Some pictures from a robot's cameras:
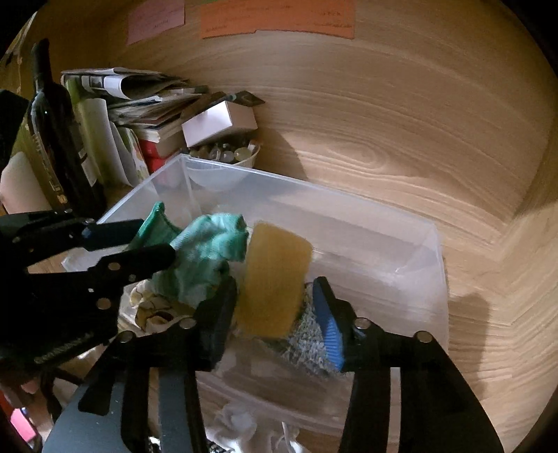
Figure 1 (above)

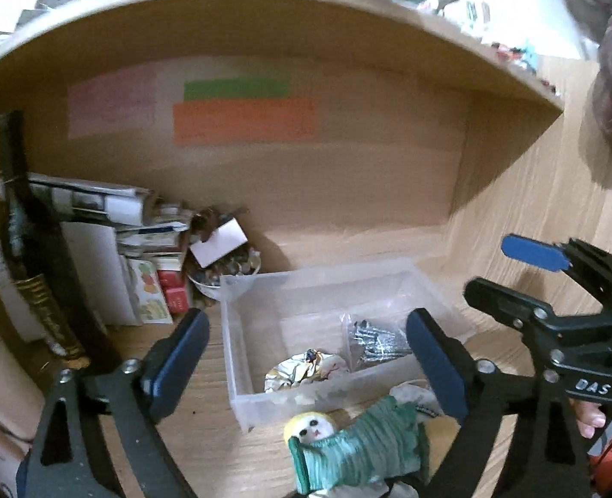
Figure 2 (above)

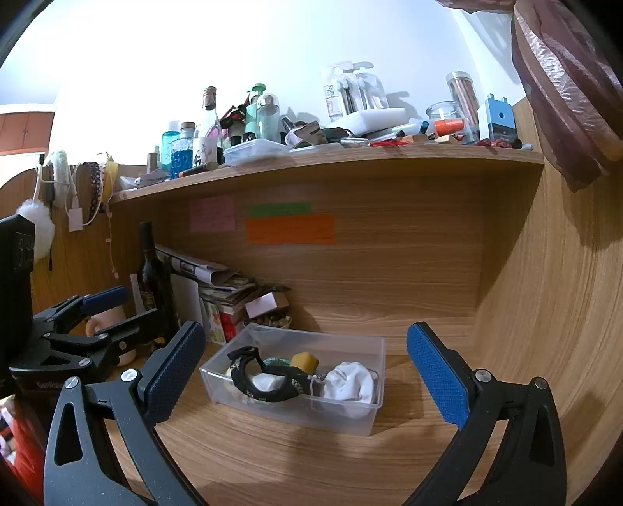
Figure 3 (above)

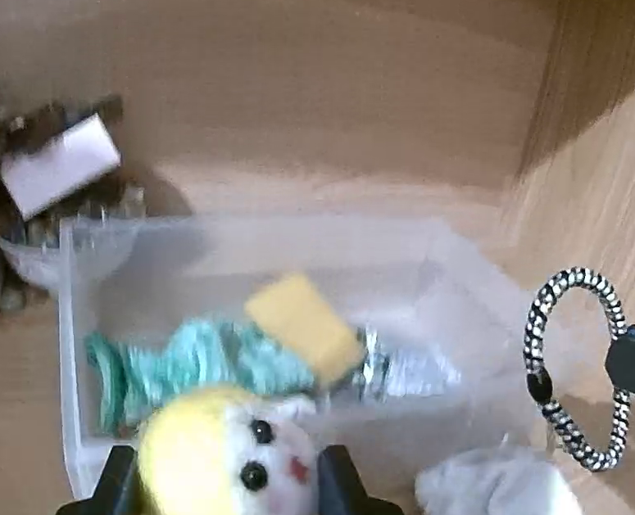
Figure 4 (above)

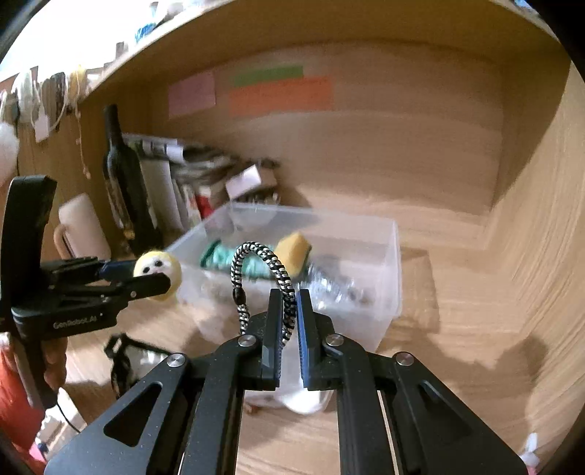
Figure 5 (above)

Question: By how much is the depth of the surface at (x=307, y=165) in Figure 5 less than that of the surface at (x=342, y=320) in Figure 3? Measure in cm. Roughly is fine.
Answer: 12 centimetres

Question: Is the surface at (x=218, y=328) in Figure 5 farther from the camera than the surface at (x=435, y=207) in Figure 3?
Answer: no

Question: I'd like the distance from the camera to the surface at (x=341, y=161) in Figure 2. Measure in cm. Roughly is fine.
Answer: 40 centimetres

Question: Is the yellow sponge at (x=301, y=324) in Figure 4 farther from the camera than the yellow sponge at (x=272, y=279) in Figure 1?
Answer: yes

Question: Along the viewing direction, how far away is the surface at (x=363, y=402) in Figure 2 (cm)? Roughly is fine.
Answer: 24 centimetres

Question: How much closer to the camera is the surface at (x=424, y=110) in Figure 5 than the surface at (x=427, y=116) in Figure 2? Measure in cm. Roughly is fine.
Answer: 12 centimetres

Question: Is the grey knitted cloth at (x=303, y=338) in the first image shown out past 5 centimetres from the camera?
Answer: yes

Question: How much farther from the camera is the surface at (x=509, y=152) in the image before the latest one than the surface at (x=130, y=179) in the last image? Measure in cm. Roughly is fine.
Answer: 23 centimetres

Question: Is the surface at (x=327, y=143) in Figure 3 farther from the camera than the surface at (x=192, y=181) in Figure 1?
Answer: yes

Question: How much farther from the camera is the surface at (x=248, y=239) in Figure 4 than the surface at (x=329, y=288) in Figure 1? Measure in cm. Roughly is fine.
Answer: 20 centimetres

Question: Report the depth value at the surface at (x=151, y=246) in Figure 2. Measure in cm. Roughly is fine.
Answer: 25 centimetres

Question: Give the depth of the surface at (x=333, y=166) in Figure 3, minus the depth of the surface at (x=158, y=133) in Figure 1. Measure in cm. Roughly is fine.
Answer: 6 centimetres

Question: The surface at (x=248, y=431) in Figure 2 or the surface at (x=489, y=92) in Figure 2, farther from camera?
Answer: the surface at (x=489, y=92) in Figure 2

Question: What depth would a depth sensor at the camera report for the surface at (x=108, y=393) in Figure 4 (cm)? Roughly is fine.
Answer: 19 centimetres

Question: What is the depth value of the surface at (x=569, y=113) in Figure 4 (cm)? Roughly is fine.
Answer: 47 centimetres

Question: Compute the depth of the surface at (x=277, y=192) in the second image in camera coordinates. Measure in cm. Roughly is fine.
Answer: 39 centimetres

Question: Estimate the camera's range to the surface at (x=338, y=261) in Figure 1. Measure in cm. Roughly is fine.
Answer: 21 centimetres

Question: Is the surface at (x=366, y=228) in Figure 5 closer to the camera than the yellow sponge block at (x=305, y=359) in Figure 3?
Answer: yes

